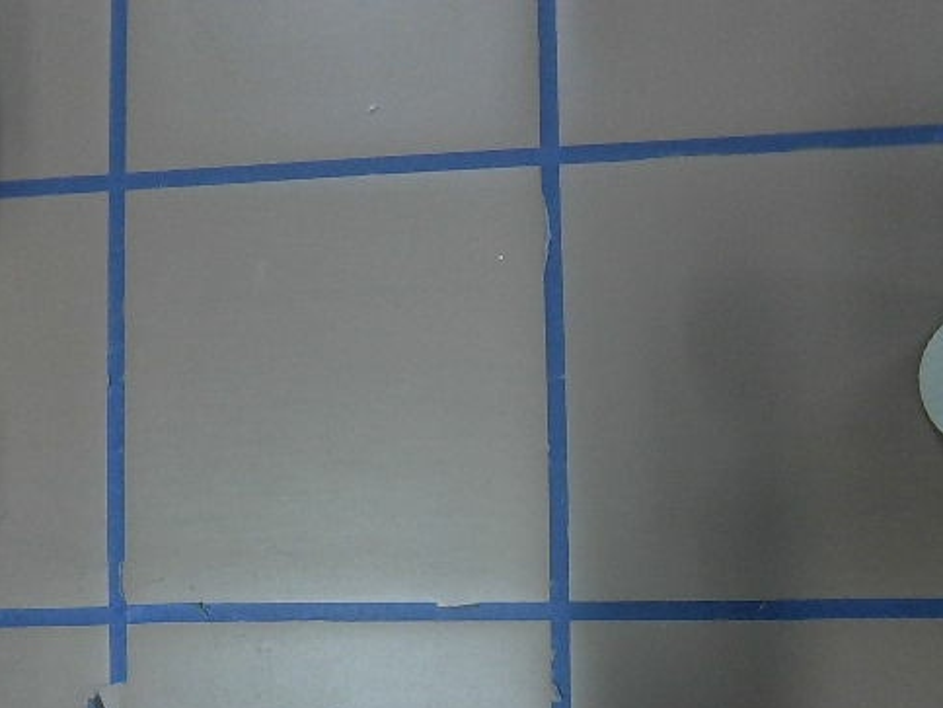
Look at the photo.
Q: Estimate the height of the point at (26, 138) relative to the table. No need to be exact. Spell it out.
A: zero centimetres
